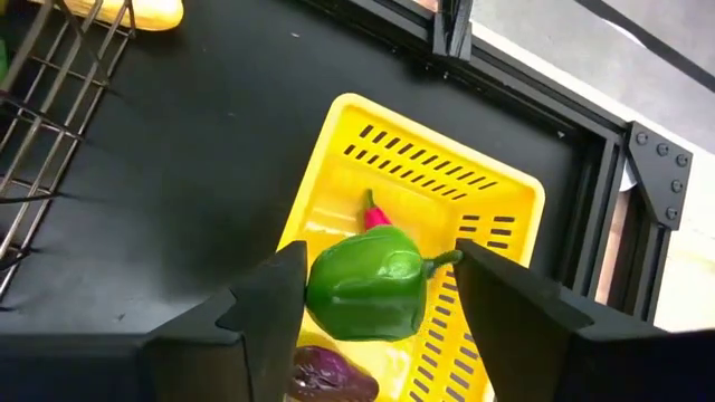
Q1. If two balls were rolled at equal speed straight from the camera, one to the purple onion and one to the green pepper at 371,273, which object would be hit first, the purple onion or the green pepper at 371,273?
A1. The green pepper

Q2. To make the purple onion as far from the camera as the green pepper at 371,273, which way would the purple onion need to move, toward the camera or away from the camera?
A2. Toward the camera

